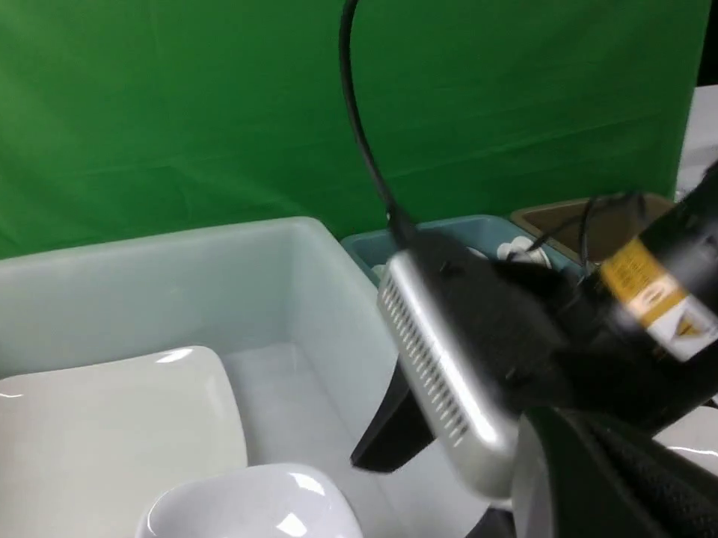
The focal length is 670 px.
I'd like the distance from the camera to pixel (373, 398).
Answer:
23.0 inches
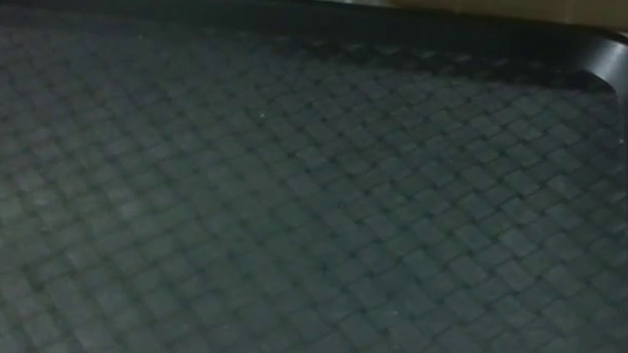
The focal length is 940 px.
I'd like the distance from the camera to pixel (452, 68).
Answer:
14.8 inches
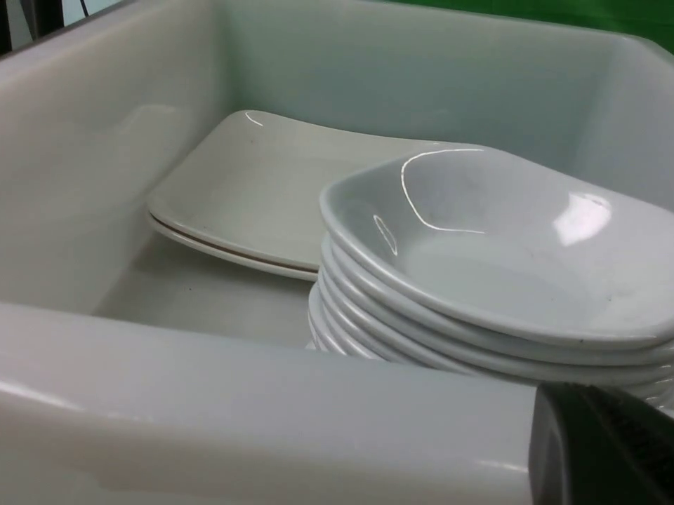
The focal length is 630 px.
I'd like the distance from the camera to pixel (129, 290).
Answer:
16.0 inches
